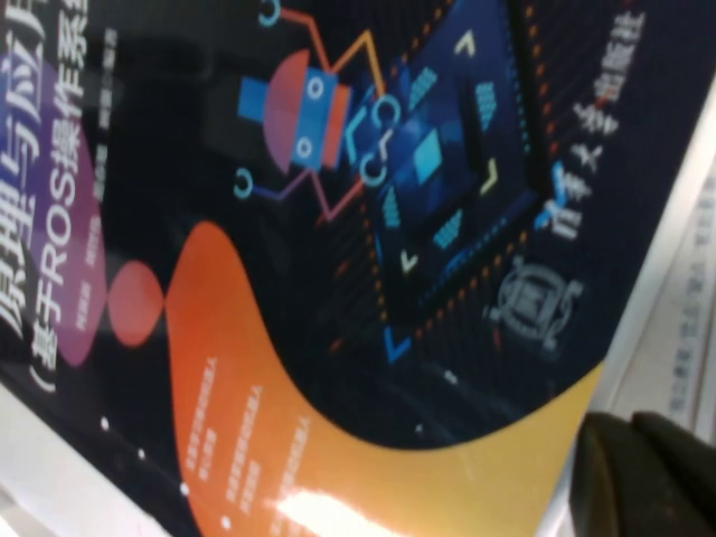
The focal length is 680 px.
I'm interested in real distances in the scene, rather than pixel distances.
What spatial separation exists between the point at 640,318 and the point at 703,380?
0.015 metres

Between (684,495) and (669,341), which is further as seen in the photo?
(669,341)

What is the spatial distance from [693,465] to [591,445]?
0.016 meters

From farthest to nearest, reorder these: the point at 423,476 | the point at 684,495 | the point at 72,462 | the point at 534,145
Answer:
the point at 72,462 > the point at 423,476 > the point at 534,145 > the point at 684,495

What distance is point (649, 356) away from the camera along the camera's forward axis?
0.128 metres

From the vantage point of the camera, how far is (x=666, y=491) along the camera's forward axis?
3.51 inches

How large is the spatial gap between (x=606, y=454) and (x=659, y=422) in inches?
0.65

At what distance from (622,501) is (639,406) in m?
0.047

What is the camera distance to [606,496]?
0.320 ft

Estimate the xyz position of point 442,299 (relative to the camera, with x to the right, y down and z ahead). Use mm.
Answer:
(17, 3, 130)

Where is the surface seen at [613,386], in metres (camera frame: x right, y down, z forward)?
(0.050, 0.020, 0.132)

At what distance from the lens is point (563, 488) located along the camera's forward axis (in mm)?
123

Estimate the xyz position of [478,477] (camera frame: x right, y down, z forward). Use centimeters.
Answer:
(2.4, 3.7, 13.2)

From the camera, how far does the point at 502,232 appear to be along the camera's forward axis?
12.0 cm

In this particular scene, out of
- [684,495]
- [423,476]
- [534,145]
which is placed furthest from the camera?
[423,476]

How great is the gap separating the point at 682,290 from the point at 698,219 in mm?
13

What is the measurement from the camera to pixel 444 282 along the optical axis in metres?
0.129

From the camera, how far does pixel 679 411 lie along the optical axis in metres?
0.126

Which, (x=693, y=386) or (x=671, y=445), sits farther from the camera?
(x=693, y=386)

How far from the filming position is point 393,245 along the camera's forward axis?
0.134 meters

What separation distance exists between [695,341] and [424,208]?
54 mm

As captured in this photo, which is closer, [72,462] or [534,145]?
[534,145]

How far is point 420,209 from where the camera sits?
0.424 ft
